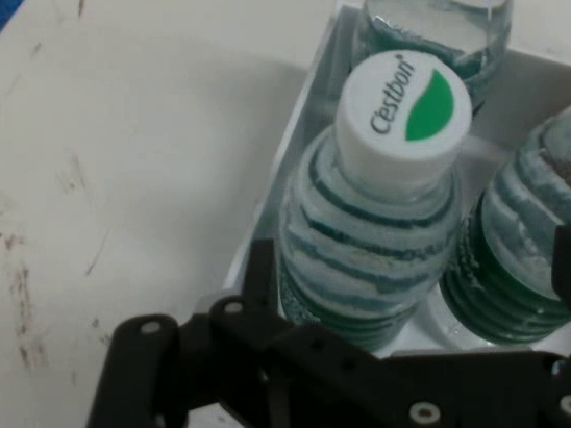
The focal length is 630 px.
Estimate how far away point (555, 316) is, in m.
0.23
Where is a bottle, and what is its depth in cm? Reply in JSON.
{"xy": [400, 127], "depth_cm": 14.5}
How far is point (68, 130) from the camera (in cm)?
35.6
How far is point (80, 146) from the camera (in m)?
0.35
